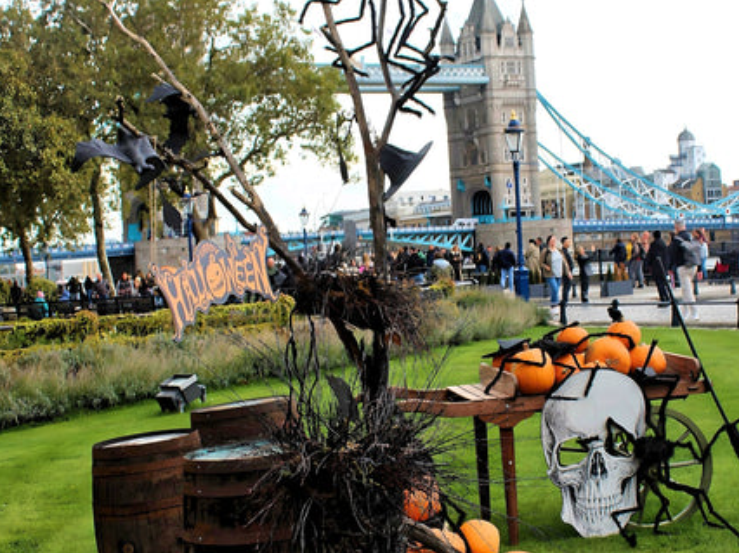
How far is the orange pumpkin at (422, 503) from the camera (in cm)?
479.7
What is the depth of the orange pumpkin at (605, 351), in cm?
595.1
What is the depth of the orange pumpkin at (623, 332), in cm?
620.7
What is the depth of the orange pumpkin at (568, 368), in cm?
598.8
